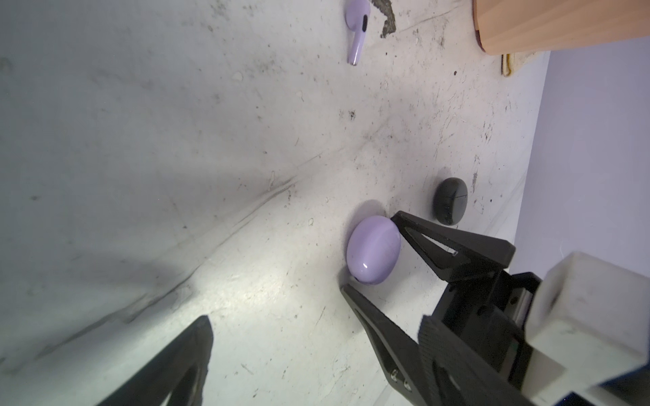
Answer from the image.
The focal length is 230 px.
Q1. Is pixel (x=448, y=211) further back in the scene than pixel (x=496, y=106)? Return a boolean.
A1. False

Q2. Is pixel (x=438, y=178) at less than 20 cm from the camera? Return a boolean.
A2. False

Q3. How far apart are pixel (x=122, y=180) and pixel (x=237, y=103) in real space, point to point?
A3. Approximately 5 cm

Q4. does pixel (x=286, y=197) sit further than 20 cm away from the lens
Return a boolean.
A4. False

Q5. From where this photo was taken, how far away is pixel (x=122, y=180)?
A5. Approximately 9 cm

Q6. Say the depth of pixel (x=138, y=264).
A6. Approximately 9 cm

